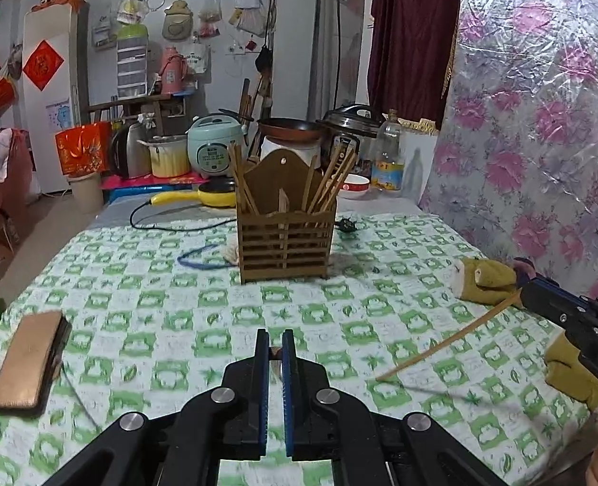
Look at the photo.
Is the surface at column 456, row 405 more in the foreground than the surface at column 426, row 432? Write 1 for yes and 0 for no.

0

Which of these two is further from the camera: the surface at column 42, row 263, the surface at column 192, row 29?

the surface at column 192, row 29

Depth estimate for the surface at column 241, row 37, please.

196.6 centimeters

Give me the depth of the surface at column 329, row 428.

6.5 centimeters

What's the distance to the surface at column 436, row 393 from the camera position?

27.7 centimeters

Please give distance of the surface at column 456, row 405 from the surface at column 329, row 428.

29.2 centimeters

